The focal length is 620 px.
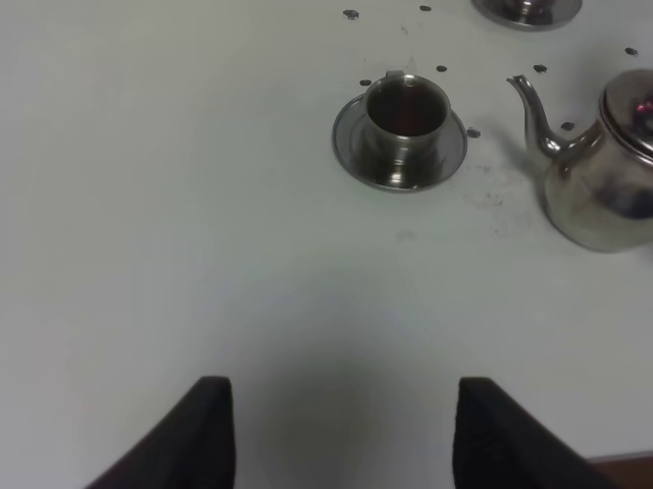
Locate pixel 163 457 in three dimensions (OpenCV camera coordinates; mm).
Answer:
(-24, 30, 88)

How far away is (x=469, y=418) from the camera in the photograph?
111 mm

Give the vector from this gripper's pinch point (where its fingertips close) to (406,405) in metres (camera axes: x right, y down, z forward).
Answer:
(0.032, 0.046, 0.175)

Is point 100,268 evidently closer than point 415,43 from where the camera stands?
Yes

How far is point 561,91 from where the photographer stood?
1.432ft

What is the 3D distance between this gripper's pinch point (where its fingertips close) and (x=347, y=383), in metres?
0.18

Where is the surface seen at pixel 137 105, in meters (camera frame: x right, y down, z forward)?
(-0.129, -0.094, 0.412)

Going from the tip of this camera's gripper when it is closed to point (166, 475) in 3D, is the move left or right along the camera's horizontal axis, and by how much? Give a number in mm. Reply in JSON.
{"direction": "left", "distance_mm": 26}

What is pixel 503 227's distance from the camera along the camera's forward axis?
1.194ft

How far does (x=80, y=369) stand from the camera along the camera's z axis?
30.3cm

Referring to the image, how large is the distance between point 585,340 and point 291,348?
0.499ft

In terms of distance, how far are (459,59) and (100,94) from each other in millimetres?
252

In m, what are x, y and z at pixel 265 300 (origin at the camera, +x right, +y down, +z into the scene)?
(-0.035, 0.028, 0.330)

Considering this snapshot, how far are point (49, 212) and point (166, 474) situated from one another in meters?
0.31

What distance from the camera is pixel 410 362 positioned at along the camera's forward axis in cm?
31.2

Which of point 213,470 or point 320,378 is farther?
point 320,378

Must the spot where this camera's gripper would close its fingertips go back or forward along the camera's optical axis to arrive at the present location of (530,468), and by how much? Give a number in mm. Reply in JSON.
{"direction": "back", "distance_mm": 37}

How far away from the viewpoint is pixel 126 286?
0.33 metres

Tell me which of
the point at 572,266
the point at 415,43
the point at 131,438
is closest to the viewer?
the point at 131,438

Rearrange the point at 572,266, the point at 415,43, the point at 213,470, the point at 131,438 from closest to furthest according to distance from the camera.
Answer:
the point at 213,470
the point at 131,438
the point at 572,266
the point at 415,43

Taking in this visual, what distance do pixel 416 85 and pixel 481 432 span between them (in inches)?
11.65

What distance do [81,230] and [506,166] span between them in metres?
0.26

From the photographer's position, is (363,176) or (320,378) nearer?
(320,378)

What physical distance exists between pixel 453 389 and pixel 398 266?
75 mm

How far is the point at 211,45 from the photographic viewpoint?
1.482 ft

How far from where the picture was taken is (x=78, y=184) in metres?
0.37

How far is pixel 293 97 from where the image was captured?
1.387ft
